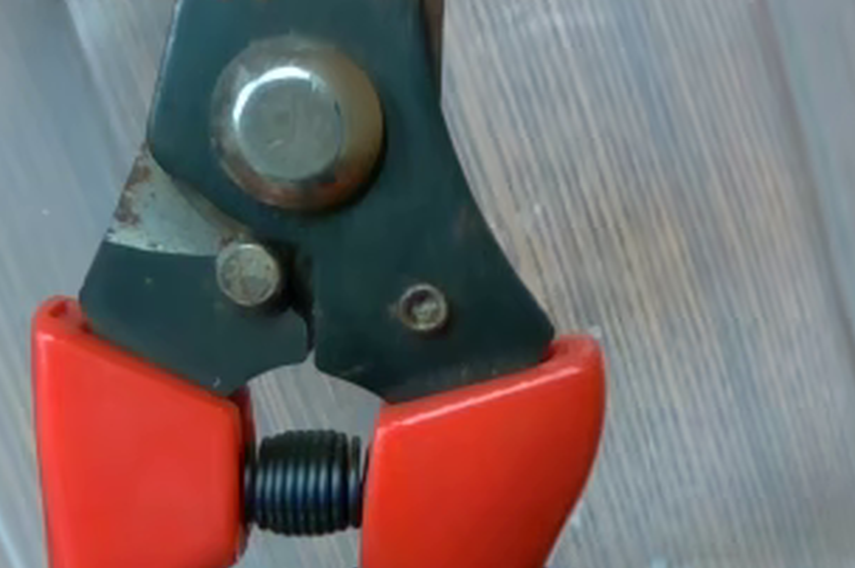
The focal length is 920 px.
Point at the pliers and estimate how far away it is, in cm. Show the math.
Position in the image: (296, 243)
Edge pixels: (33, 376), (514, 271)
Span in pixels = sqrt((514 - 33)^2 + (376 - 271)^2) = 492 px
True span ≈ 4.2 cm
Depth = focal length * true span / span in pixels = 920 * 4.2 / 492 = 7.9 cm
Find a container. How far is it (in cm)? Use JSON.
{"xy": [766, 105], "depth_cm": 21.5}
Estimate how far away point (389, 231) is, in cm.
7.8
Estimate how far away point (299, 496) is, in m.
0.082
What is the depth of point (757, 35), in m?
0.212
